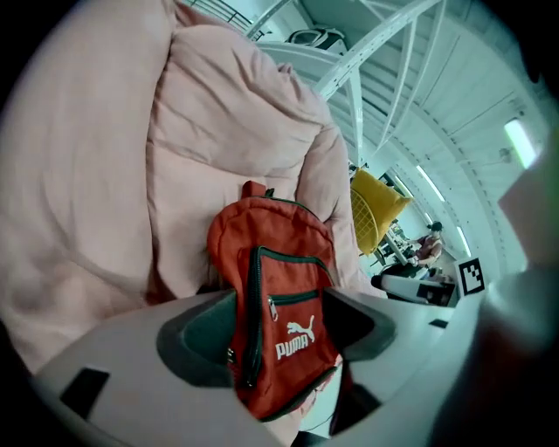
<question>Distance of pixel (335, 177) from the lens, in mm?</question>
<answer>About 358 millimetres from the camera.</answer>
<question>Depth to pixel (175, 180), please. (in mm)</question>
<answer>Depth: 145 millimetres.</answer>
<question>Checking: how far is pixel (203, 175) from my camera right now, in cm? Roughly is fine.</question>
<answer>18 centimetres.</answer>
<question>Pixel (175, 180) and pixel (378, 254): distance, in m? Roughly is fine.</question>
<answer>Around 2.51 metres.</answer>
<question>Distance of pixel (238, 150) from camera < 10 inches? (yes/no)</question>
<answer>Yes.</answer>
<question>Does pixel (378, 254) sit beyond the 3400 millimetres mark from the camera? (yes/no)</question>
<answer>No.</answer>
